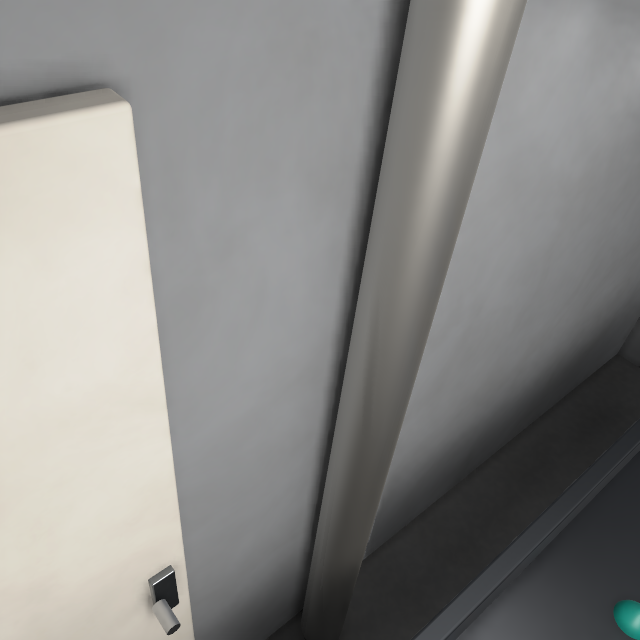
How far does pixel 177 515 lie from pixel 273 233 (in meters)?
0.658

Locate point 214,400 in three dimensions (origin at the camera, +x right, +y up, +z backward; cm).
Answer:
(-22.8, -17.4, -128.5)

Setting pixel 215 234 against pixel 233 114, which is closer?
pixel 233 114

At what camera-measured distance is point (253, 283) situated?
1.151m

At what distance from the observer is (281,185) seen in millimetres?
1050

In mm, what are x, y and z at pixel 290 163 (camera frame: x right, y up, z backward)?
(-51, 272, -1034)

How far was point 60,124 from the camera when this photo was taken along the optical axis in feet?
2.159

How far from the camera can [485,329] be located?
2128 mm

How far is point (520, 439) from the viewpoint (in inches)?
134.96

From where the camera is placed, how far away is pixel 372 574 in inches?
108.23

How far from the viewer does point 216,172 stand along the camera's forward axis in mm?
940

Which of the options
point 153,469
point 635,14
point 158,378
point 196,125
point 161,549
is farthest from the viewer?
point 635,14

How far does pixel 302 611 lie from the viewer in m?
2.596

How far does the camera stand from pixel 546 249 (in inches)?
81.76

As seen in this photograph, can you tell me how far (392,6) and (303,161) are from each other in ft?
0.950

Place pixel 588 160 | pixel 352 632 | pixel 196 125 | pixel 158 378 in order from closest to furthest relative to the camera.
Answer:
pixel 196 125 < pixel 158 378 < pixel 588 160 < pixel 352 632

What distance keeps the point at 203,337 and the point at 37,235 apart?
46.5cm

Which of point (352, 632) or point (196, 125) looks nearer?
point (196, 125)

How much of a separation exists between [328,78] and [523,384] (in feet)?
7.459

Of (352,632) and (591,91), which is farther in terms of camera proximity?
(352,632)

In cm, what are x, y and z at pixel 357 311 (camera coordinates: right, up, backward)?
(8.6, 1.9, -136.3)

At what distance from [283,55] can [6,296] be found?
0.524 metres

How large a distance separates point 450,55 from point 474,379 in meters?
1.637
